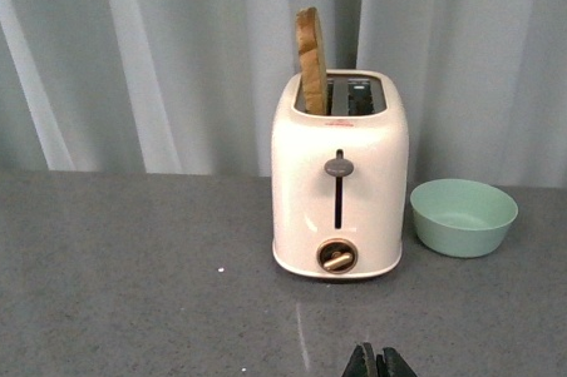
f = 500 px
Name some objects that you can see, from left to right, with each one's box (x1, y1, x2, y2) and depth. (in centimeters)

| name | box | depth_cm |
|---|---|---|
| cream toaster | [271, 70, 409, 279] | 42.2 |
| bread slice | [296, 8, 327, 115] | 46.3 |
| green bowl | [410, 179, 518, 258] | 62.5 |

